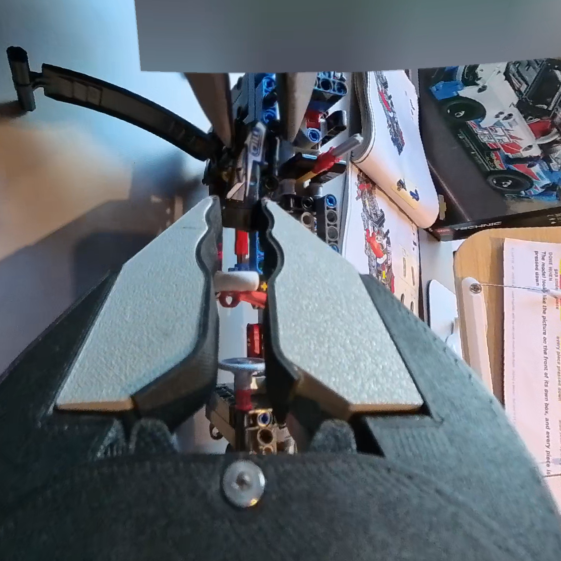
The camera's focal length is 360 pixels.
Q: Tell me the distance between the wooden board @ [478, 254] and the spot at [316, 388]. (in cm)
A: approx. 46.0 centimeters
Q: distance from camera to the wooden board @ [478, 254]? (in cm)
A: approx. 46.5 centimeters
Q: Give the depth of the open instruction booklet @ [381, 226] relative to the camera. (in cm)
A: approx. 43.0 centimeters
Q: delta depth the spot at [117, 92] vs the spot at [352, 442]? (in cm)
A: approx. 7.8 centimeters
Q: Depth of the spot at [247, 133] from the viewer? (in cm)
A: approx. 14.1 centimeters
